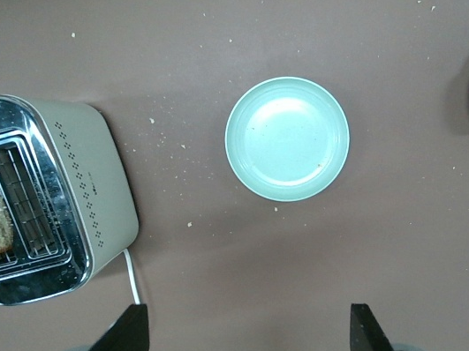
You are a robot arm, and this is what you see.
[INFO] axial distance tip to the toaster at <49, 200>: 23.4 cm.
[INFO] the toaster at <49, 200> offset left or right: 25.1 cm left.
